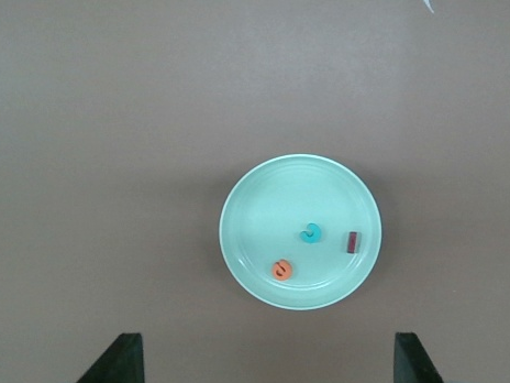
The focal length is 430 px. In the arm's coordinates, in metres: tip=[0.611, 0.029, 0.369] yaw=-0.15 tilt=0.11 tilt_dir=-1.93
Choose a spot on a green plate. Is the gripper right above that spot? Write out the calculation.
Green plate: at (295, 192)
Where the gripper would land: (295, 172)
Error right in the picture ~ 0.000 m
Error up in the picture ~ -0.025 m
Picture right, in the arm's axes = (cos(yaw), sin(yaw)) = (cos(-0.15), sin(-0.15)) = (0.989, -0.149)
Picture up, in the arm's axes = (-sin(yaw), cos(yaw)) = (0.149, 0.989)
Move = error right * picture right + error up * picture up = 0.000 * (0.989, -0.149) + (-0.025) * (0.149, 0.989) = (-0.004, -0.025) m
New position = tip + move = (0.611, 0.029) + (-0.004, -0.025) = (0.607, 0.004) m
Length of the move = sqrt((-0.004)**2 + (-0.025)**2) = 0.025 m
Lined up (within 0.02 m)? 0.025 >= 0.02, so no
